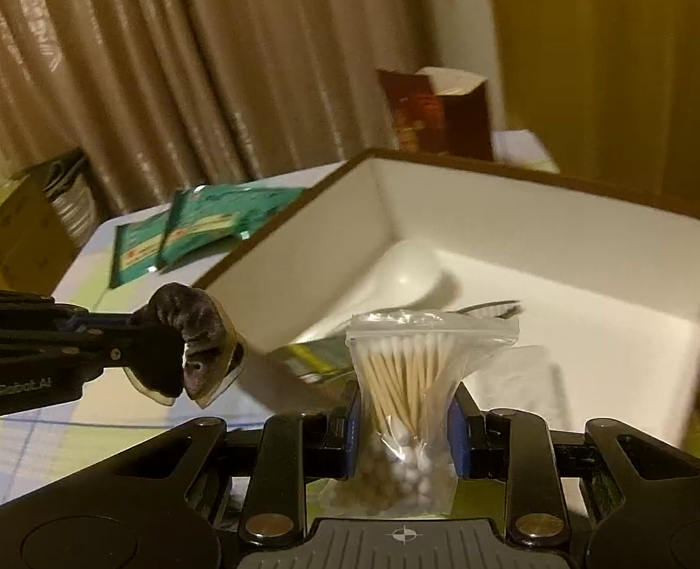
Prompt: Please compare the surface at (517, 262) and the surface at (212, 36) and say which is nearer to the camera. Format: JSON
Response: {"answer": "surface at (517, 262)"}

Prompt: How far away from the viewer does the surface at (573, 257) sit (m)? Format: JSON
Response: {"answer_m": 0.358}

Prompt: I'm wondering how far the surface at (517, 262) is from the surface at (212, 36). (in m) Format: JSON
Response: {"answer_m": 1.123}

